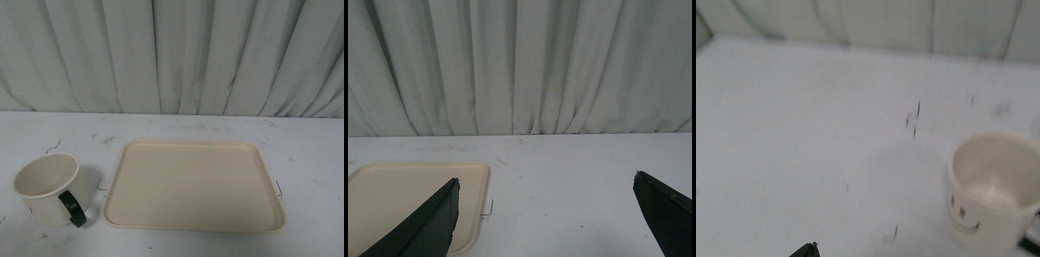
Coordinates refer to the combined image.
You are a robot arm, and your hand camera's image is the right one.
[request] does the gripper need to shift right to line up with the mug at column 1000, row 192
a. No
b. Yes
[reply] b
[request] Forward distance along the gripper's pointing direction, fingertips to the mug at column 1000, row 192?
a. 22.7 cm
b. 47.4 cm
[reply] a
